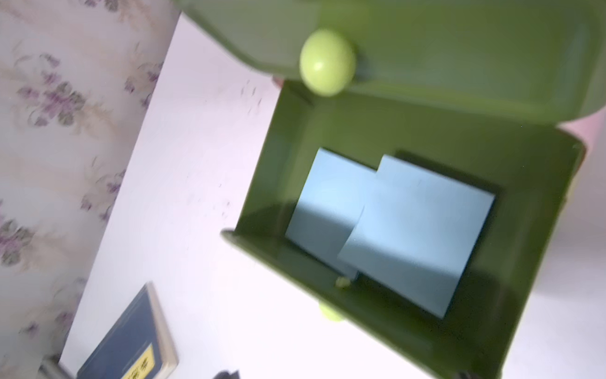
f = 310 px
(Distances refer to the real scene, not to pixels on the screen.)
**Question:** Distance between the spot at pixel (x=439, y=55) and the spot at pixel (x=576, y=364) please
**Answer:** 22.5cm

**Question:** Need the farther of the spot at pixel (x=115, y=111) and the spot at pixel (x=439, y=55) from the camera.
**Answer:** The farther one is the spot at pixel (x=115, y=111).

**Question:** farther from camera: the spot at pixel (x=579, y=291) than the spot at pixel (x=257, y=9)?
**Answer:** Yes.

**Question:** Can you estimate how far the spot at pixel (x=35, y=0) is from the spot at pixel (x=115, y=111)?
**Answer:** 17.6cm or so.

**Question:** Between the spot at pixel (x=51, y=16) and the spot at pixel (x=576, y=364), which is at greater depth?
**Answer:** Probably the spot at pixel (x=51, y=16).

